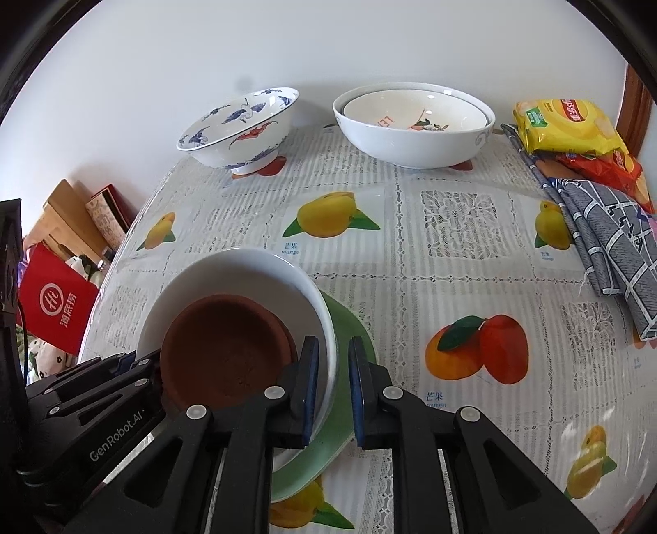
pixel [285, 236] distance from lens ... 233 millimetres
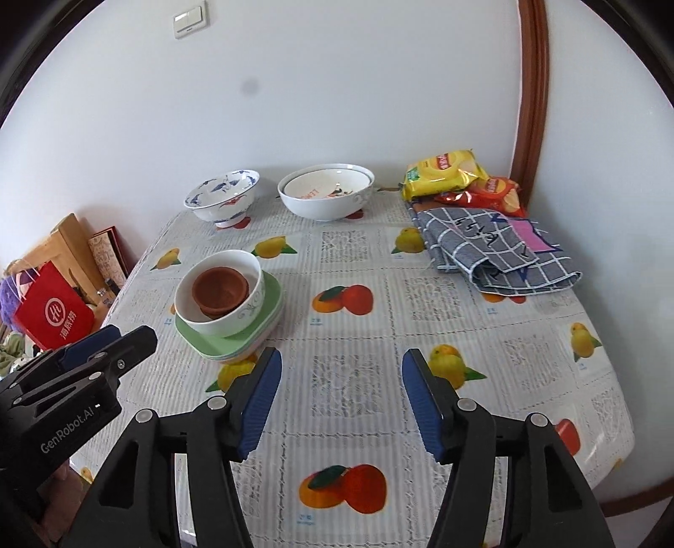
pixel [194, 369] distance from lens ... 288 millimetres
